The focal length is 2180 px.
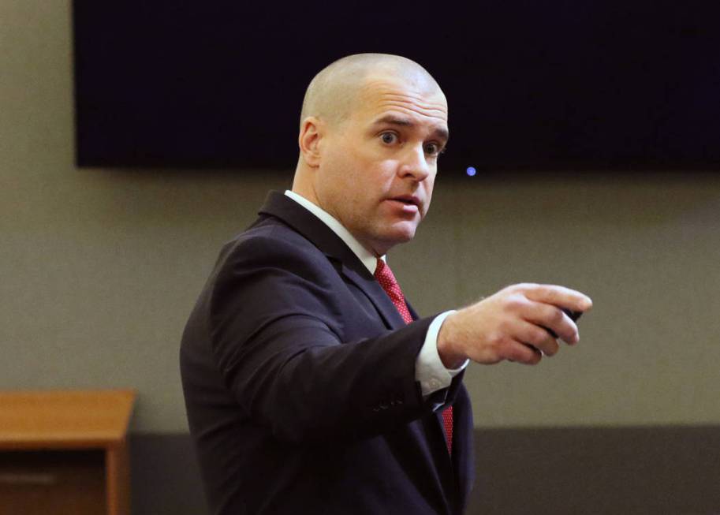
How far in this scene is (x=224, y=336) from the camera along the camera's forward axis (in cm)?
258

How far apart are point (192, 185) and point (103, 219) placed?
0.30m

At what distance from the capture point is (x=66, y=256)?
6.78 m

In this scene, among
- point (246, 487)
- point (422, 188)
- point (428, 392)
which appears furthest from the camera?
point (422, 188)

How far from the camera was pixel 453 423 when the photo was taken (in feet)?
10.4

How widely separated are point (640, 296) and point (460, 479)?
4.26 metres

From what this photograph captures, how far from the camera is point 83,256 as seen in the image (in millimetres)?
6797

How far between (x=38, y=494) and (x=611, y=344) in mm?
2095

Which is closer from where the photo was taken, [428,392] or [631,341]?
[428,392]

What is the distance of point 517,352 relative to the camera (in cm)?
204

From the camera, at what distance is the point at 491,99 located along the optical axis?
6.77 m

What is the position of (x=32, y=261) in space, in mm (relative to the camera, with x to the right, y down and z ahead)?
(-1017, 12, 6773)

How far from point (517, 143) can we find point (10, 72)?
5.20 feet

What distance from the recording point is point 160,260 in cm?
685

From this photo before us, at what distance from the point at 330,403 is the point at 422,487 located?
0.57 metres

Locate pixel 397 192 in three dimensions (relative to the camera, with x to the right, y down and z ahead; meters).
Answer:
(0.06, -0.10, 3.23)

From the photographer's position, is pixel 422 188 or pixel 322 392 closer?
pixel 322 392

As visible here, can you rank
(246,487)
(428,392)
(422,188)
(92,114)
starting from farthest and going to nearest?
1. (92,114)
2. (422,188)
3. (246,487)
4. (428,392)

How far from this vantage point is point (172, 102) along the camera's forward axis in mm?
6590

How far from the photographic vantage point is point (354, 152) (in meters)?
3.24

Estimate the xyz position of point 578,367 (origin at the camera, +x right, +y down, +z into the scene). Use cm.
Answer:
(72, 36, 717)

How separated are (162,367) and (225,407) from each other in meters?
4.10

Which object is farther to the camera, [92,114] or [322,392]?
[92,114]
